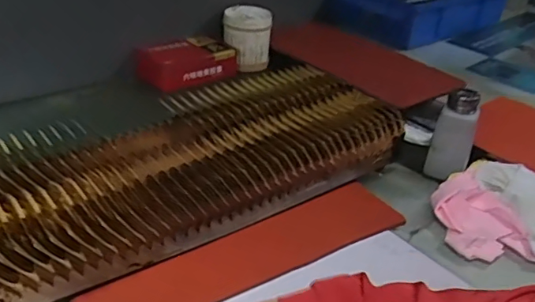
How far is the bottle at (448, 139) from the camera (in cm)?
70.9
